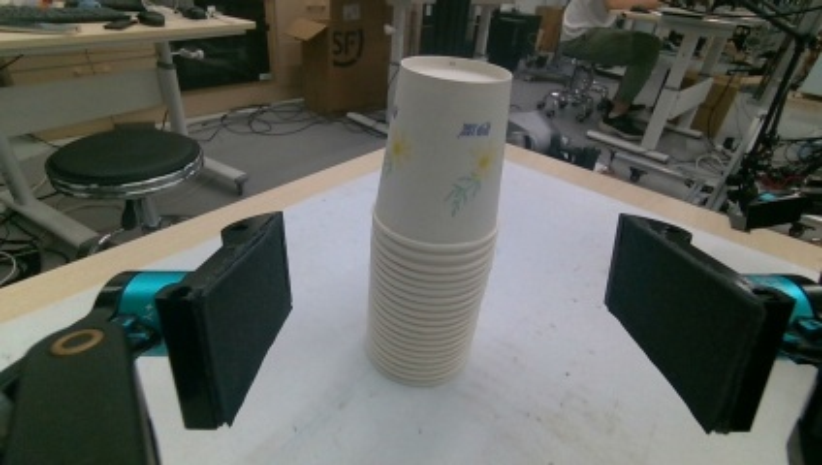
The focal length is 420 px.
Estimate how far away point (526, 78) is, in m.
3.827
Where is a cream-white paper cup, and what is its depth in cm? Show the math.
Location: (437, 196)
Opposite edges: (432, 241), (455, 58)
Apparent span = sqrt((455 - 432)^2 + (241 - 58)^2) = 184 px
Real span ≈ 9.0 cm
Depth = focal length * real span / apparent span = 420 * 9.0 / 184 = 20.5 cm
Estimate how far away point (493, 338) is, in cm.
30.8
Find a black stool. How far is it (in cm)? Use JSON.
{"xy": [121, 163], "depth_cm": 93.3}
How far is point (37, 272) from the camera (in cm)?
121.4
